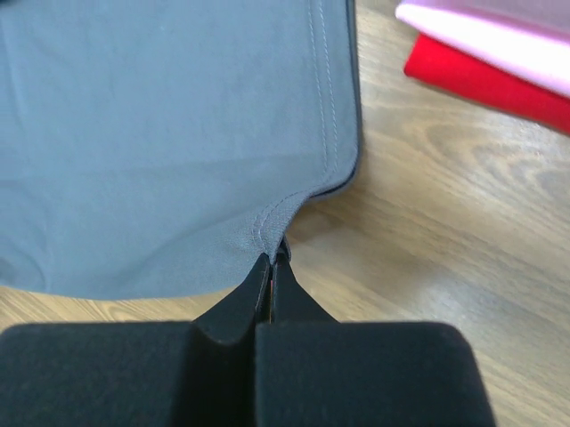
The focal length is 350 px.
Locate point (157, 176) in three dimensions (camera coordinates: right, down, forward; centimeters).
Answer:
(-8.7, -2.6, 23.4)

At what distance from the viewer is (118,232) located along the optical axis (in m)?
0.259

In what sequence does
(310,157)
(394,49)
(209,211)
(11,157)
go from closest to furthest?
(394,49)
(310,157)
(209,211)
(11,157)

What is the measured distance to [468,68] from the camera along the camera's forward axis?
13.5 cm

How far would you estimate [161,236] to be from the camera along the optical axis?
0.802ft

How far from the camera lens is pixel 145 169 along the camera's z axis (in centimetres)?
23.6

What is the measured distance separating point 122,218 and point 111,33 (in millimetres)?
124

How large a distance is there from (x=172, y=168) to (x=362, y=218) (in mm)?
126

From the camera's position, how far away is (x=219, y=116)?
8.12 inches

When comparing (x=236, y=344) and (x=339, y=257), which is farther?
(x=339, y=257)

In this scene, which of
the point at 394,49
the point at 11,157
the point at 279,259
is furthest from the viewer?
the point at 11,157

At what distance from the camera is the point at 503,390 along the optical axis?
0.177 m

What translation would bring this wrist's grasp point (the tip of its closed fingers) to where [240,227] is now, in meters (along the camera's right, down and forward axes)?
(-0.023, -0.012, 0.063)

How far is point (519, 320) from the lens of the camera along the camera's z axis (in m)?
0.167

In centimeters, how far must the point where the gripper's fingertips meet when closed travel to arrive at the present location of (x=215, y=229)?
8.6

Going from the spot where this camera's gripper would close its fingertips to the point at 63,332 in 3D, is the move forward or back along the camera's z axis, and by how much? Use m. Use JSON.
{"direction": "back", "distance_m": 0.115}

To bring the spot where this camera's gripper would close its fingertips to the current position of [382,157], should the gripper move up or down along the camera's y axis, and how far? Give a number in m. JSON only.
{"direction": "up", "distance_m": 0.049}

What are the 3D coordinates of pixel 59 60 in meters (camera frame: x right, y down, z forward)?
(-0.161, -0.110, 0.244)

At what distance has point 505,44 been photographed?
117mm

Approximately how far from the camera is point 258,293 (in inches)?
3.94

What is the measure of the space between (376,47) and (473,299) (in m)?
0.133

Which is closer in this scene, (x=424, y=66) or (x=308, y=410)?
(x=308, y=410)

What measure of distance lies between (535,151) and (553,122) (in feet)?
0.062

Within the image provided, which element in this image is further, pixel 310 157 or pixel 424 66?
pixel 310 157

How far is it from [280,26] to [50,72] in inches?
7.16

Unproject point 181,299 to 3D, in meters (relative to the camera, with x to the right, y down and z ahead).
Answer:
(-0.076, 0.060, 0.250)
